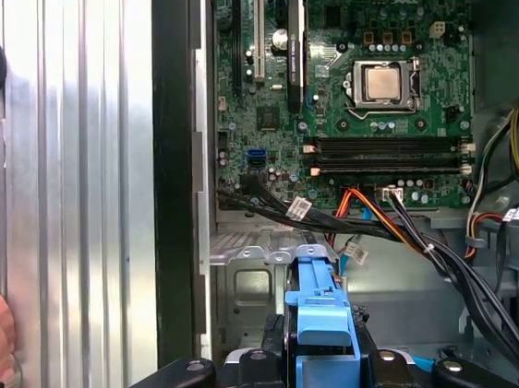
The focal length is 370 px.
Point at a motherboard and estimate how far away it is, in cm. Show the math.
Location: (343, 91)
Endpoints: (217, 85), (471, 85)
Size in pixels = 471 − 217 = 254 px
Physical size ≈ 24.6 cm
Depth = focal length × physical size / size in pixels = 370 × 24.6 / 254 = 35.8 cm
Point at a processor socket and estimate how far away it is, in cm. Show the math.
Location: (379, 86)
Endpoints: (343, 86), (419, 86)
Size in pixels = 419 − 343 = 76 px
Physical size ≈ 7.3 cm
Depth = focal length × physical size / size in pixels = 370 × 7.3 / 76 = 35.5 cm
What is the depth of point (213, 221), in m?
0.33
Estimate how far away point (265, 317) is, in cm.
36.0
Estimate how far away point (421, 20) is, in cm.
35.1
